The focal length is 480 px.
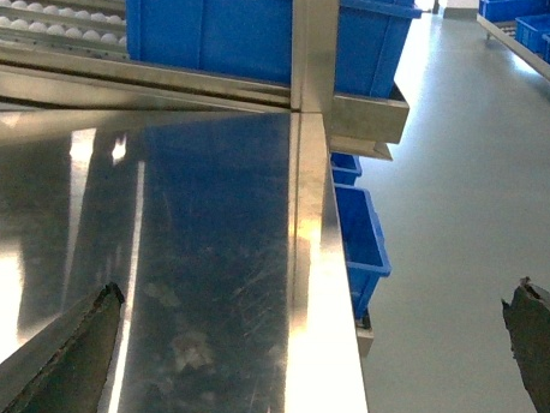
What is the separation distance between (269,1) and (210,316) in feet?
1.767

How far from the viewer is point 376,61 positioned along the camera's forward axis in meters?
0.780

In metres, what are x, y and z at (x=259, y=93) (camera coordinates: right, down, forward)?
(-0.025, -0.185, 0.778)

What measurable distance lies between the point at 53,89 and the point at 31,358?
2.519 ft

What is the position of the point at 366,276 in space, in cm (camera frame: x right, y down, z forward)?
(20.3, 15.6, 107.8)

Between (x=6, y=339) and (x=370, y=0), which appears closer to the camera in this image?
(x=6, y=339)

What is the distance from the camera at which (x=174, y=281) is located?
1.358ft

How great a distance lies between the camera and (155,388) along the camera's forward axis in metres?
0.325

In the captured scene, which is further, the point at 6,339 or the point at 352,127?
the point at 352,127

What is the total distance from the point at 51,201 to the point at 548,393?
0.521 m

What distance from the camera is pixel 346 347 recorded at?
35.7 centimetres

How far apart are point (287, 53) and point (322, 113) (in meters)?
0.124

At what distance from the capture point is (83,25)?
3.375 feet

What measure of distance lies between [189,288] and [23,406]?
13.34 inches

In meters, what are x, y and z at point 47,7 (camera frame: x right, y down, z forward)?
(-0.523, -0.458, 1.076)

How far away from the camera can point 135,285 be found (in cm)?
41.0

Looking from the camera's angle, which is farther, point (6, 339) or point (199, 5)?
point (199, 5)

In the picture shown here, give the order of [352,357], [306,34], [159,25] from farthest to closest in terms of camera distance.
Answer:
[159,25]
[306,34]
[352,357]

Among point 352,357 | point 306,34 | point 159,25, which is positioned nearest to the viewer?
point 352,357

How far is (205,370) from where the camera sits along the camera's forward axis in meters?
0.338

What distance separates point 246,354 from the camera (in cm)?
34.9

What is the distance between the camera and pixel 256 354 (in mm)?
350

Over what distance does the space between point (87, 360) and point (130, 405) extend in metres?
0.253
